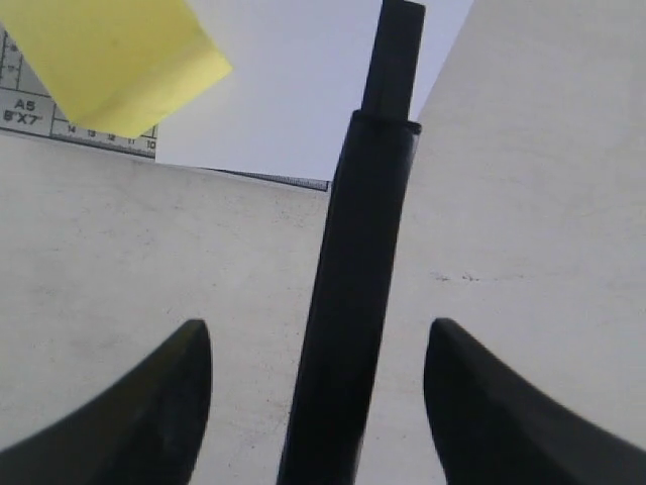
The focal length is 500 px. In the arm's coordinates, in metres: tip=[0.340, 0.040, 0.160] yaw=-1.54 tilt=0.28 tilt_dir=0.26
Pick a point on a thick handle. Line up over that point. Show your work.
Thick handle: pixel (358, 284)
Where the gripper would land: (319, 354)
Offset right in the picture ≈ 0.009 m
Offset up in the picture ≈ 0.021 m
Picture right, in the arm's axes = (cos(yaw), sin(yaw)) = (cos(-1.54), sin(-1.54)) = (0.031, -1.000)
Picture up, in the arm's axes = (-sin(yaw), cos(yaw)) = (1.000, 0.031)
Move = offset right × picture right + offset up × picture up = 0.009 × (0.031, -1.000) + 0.021 × (1.000, 0.031) = (0.021, -0.008) m
Target = tip + move = (0.340, 0.040) + (0.021, -0.008) = (0.361, 0.032) m
Distance to move = √(0.021² + (-0.008)²) = 0.022 m
Lined up before moving (within 0.02 m)? 0.022 ≥ 0.02, so no
